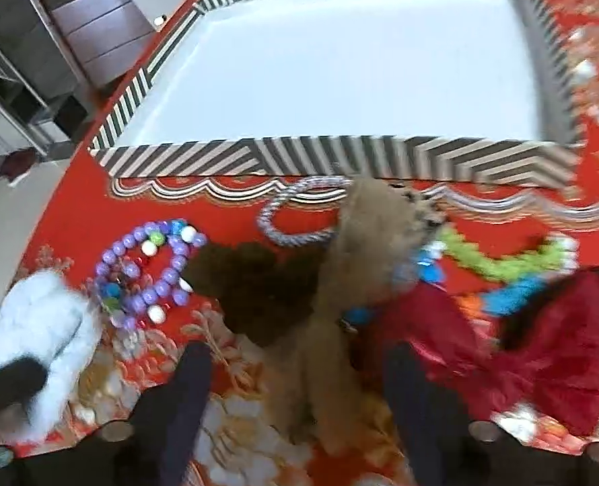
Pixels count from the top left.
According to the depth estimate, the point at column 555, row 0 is 279 millimeters from the camera.
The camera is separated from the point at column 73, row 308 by 167 millimeters.
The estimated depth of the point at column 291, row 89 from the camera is 297 millimeters.
